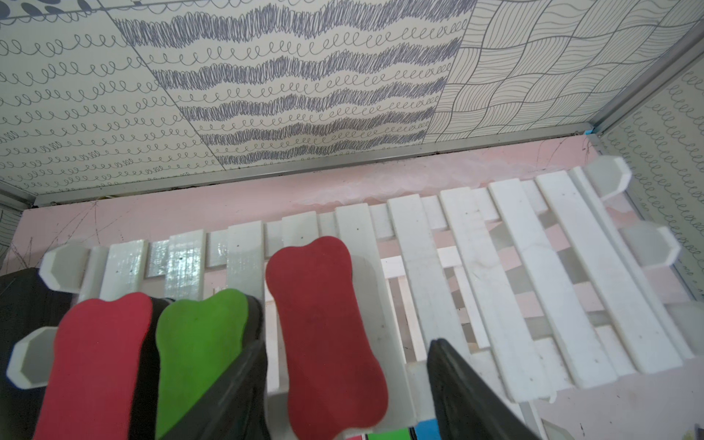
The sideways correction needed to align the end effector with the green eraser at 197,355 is 0.06 metres left.
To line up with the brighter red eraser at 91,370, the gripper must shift left.
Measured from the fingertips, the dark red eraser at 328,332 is 0.01 metres away.
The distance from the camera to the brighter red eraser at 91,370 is 0.09 metres.
